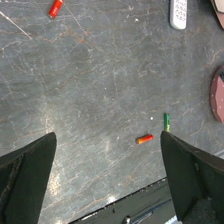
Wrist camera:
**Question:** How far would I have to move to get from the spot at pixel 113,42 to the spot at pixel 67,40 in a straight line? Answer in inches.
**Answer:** 3.5 in.

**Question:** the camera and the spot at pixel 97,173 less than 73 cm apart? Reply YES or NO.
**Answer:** YES.

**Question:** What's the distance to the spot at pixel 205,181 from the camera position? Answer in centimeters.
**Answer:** 8.0 cm.

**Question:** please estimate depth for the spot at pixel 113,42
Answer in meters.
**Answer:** 0.330 m.

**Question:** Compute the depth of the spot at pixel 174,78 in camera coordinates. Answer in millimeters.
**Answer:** 440 mm.

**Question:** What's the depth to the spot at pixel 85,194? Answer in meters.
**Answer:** 0.314 m.

